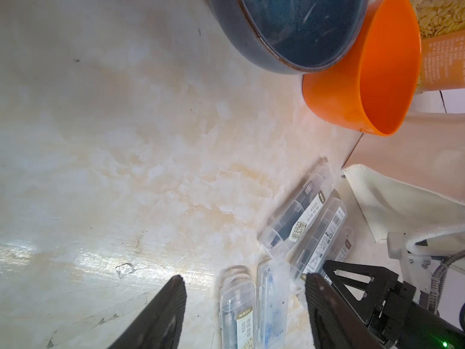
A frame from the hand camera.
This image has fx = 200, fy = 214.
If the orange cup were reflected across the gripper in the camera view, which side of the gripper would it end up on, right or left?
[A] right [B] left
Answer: B
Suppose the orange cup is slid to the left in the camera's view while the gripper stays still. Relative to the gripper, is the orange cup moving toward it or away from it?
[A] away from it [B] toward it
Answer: B
